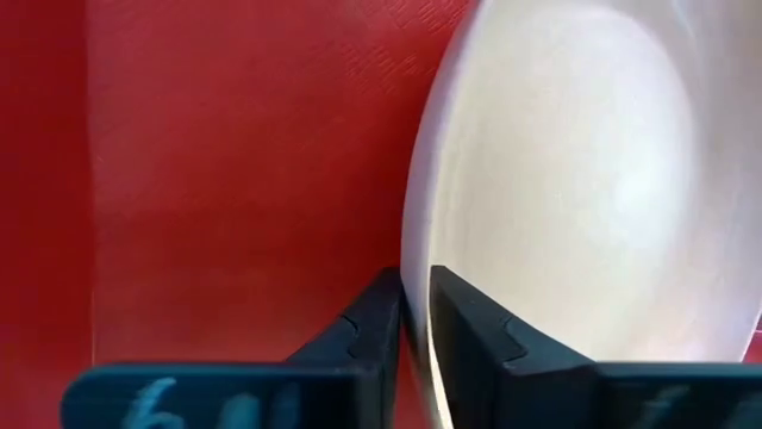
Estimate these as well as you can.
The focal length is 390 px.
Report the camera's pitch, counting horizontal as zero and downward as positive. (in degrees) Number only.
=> 60
